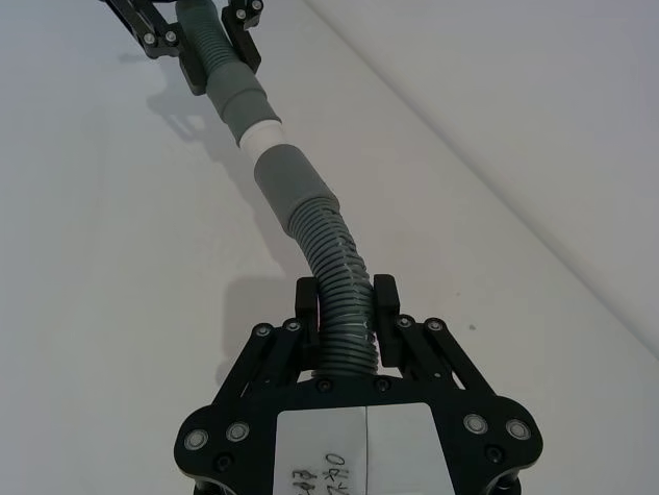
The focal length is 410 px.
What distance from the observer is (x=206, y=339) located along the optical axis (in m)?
0.234

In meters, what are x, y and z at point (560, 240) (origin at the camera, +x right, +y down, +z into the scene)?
(0.211, -0.007, 0.370)

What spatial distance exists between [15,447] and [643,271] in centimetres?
44.0

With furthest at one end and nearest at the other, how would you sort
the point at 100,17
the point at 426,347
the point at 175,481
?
the point at 100,17 > the point at 175,481 > the point at 426,347

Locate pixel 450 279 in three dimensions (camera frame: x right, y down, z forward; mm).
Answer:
(90, 24, 306)

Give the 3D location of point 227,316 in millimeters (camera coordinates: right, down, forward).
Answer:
(-61, 41, 246)

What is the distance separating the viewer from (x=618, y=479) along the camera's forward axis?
9.75 inches

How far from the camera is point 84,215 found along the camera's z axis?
0.261m

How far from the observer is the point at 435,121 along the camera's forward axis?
43.2cm

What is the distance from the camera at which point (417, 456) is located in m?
0.096

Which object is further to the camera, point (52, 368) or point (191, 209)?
point (191, 209)

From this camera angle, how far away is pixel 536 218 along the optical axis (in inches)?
14.82

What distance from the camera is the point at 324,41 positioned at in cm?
47.5

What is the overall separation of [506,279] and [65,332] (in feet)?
0.984

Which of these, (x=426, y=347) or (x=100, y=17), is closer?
(x=426, y=347)

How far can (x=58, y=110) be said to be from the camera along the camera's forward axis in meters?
0.307

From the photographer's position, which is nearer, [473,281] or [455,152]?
[473,281]

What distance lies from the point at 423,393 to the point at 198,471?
0.201ft

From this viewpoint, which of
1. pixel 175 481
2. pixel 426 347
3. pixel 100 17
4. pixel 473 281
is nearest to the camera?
pixel 426 347

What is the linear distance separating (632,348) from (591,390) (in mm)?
65

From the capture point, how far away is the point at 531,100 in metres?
0.368

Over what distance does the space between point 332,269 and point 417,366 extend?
51mm

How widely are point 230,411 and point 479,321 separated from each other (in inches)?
8.86
